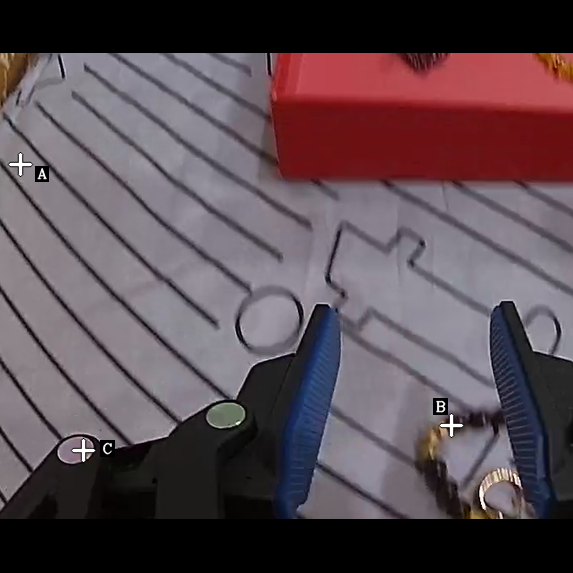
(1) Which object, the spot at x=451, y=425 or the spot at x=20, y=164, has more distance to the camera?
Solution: The spot at x=20, y=164
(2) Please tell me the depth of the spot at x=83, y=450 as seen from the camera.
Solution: 8.1 centimetres
